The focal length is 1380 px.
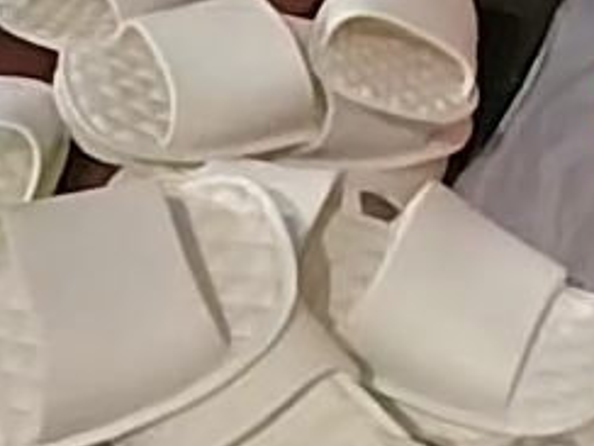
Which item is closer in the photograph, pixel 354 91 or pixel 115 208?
pixel 115 208

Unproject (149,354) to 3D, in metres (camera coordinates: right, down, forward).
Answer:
(-0.059, 0.053, 0.557)

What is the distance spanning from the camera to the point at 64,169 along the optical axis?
72.5 centimetres

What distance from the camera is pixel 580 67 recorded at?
98.6 cm

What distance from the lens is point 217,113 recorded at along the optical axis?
0.709 metres

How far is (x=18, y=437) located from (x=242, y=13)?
26.3cm

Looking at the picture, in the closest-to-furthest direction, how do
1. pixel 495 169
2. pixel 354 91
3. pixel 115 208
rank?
pixel 115 208 < pixel 354 91 < pixel 495 169

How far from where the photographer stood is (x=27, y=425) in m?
0.561

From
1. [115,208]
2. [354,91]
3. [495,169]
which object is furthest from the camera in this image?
[495,169]

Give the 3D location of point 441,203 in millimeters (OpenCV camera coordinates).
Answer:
(67, -9, 649)

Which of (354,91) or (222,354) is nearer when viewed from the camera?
(222,354)

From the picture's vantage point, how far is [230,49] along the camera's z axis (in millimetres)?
709

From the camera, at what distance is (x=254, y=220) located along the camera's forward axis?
1.992ft

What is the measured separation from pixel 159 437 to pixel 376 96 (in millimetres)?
236

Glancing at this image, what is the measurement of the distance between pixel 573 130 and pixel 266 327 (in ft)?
1.363

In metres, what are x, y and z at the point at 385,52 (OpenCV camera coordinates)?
(0.049, -0.094, 0.762)

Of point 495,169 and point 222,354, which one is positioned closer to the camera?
point 222,354

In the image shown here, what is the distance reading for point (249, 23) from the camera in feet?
2.341

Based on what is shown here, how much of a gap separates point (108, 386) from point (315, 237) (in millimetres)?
152

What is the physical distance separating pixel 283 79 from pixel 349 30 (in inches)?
2.67

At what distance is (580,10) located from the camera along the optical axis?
3.383 feet

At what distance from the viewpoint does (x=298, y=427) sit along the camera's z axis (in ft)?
1.956

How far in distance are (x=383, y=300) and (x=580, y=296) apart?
10.6cm
